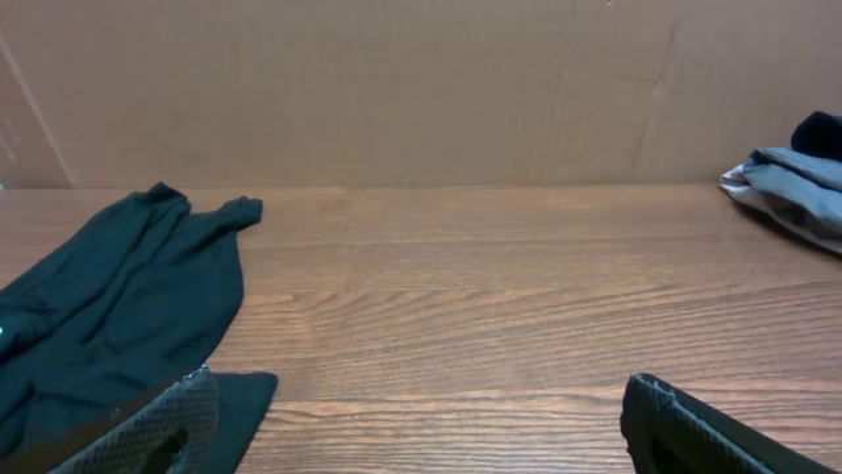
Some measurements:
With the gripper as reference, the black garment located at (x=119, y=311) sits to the left.
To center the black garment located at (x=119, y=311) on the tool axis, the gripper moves 25.5 cm left and 14.0 cm down.
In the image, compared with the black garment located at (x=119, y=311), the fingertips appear lower.
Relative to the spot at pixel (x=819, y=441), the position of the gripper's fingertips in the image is higher.
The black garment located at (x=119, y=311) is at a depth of 35.6 cm.
